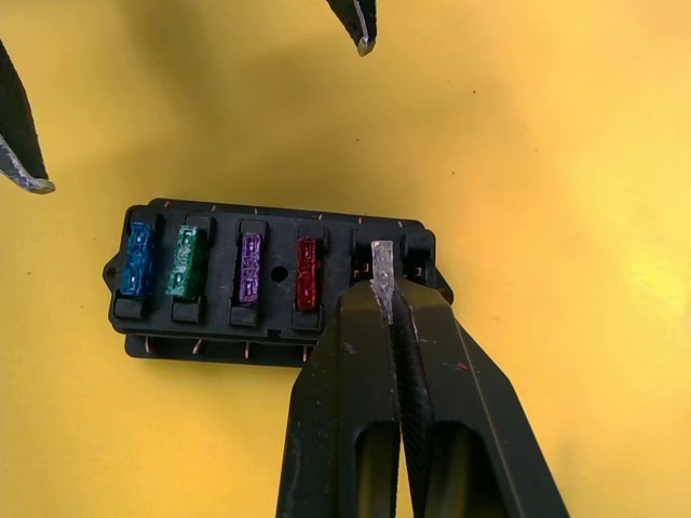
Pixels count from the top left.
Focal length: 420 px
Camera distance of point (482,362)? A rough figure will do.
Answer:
7 cm
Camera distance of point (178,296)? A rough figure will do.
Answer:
11 cm
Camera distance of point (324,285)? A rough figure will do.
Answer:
12 cm
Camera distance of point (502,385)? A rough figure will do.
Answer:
7 cm
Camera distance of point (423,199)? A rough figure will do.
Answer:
16 cm
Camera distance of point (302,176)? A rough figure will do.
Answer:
15 cm
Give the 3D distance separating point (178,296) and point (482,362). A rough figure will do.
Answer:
8 cm
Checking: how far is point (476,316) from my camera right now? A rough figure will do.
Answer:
15 cm
